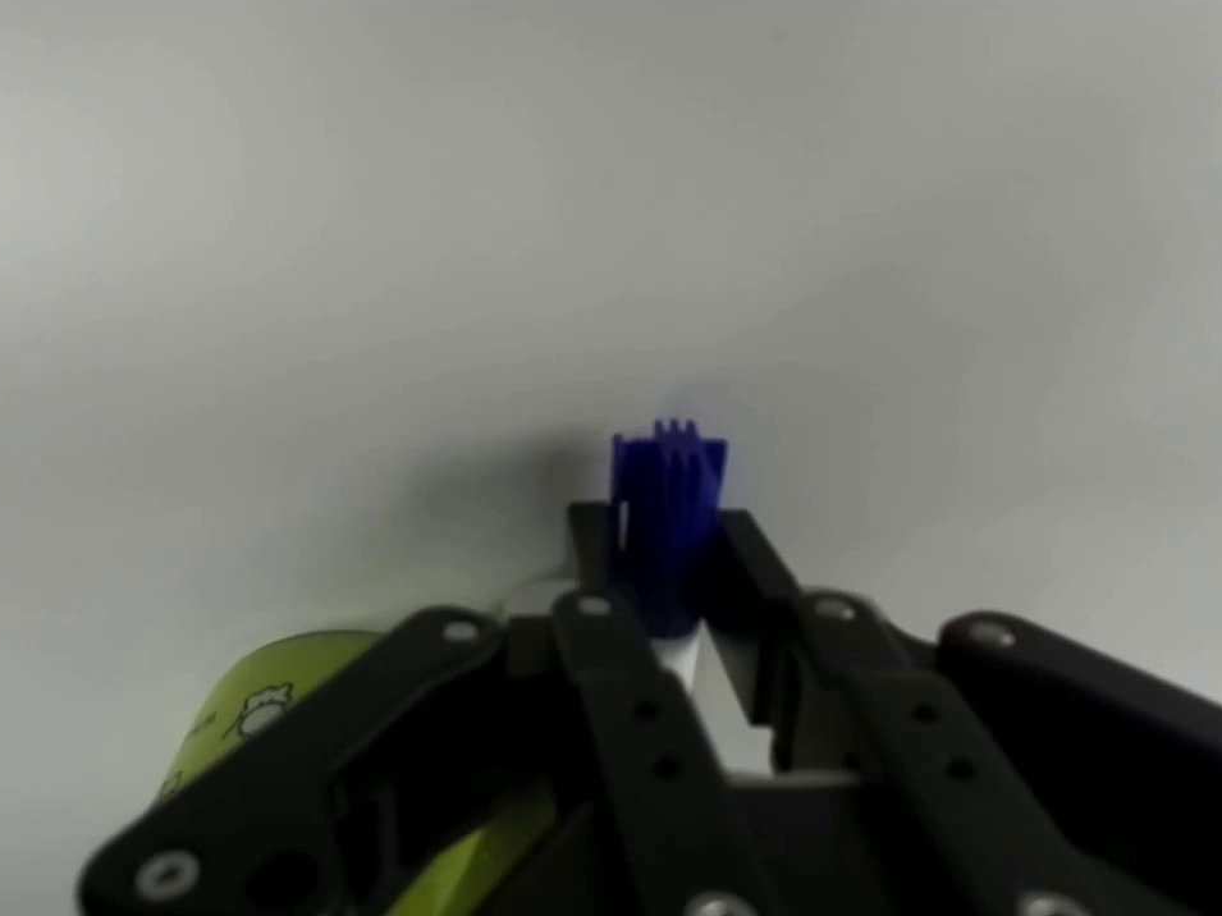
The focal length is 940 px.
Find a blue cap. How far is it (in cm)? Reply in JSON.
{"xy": [664, 466], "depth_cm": 15.7}
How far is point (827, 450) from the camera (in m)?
0.175
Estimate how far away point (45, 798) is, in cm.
24.4
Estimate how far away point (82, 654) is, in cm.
21.7
